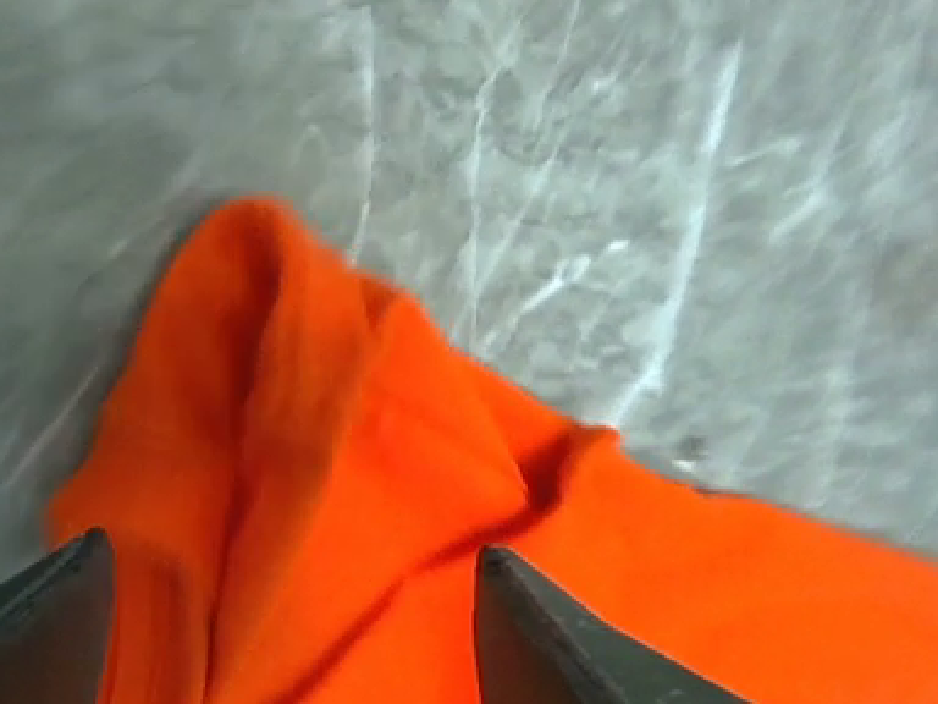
Projected onto the approach axis, the distance from the fingertips to the orange cloth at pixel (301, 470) comes to 1.7 in.
